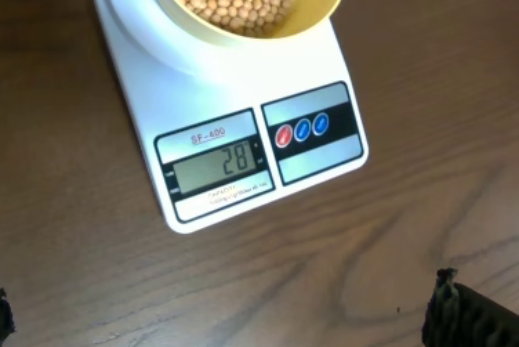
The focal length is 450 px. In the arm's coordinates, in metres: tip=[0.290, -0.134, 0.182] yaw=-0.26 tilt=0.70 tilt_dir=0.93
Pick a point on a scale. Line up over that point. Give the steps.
Scale: at (246, 115)
Where the gripper would land: (125, 258)
Gap right in the image ≈ 0.069 m
Gap up in the image ≈ 0.090 m
Image right, in the arm's axes = (cos(yaw), sin(yaw)) = (cos(-0.26), sin(-0.26)) = (0.966, -0.257)
Image up, in the arm's axes = (-sin(yaw), cos(yaw)) = (0.257, 0.966)
Move = gap right × image right + gap up × image up = 0.069 × (0.966, -0.257) + 0.090 × (0.257, 0.966) = (0.090, 0.069) m
Goal = tip + move = (0.290, -0.134) + (0.090, 0.069) = (0.380, -0.065) m
Length of the move = √(0.090² + 0.069²) = 0.113 m
Lined up to begin with (within 0.02 m)? 0.113 ≥ 0.02, so no
